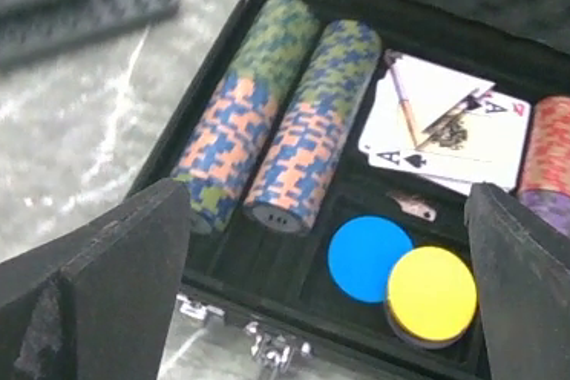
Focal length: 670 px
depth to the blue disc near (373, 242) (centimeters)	38
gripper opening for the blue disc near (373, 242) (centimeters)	4
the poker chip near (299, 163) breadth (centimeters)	4
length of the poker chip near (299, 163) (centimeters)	14
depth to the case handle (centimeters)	32
